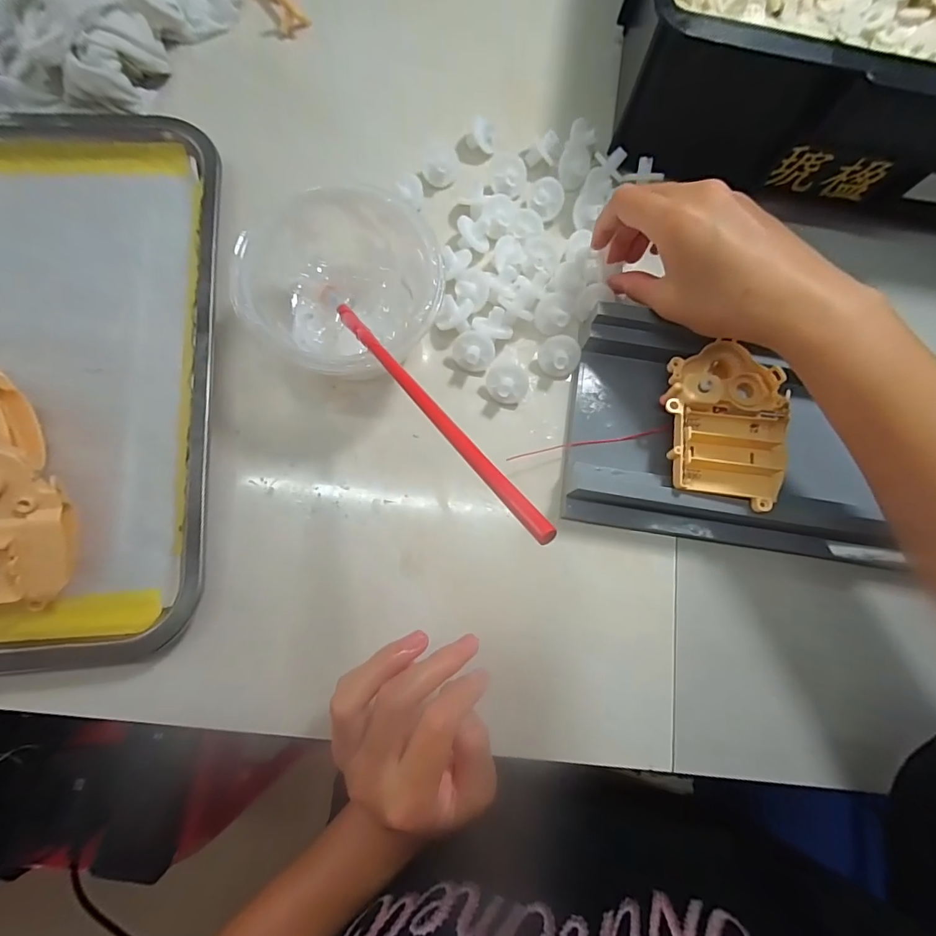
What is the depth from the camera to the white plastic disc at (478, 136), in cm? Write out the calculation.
Edge pixels: (480, 116), (480, 152)
Real span across the view ≈ 2.7 cm
Apparent span = 152 − 116 = 36 px
Focal length ≈ 440 px
Distance from the camera = focal length × real span / apparent span = 440 × 2.7 / 36 = 33.0 cm
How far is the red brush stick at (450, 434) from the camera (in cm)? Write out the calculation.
Edge pixels: (338, 305), (551, 541)
Real span across the view ≈ 14.1 cm
Apparent span = √((551 − 338)² + (541 − 305)²) = 318 px
Distance from the camera = focal length × real span / apparent span = 440 × 14.1 / 318 = 19.5 cm
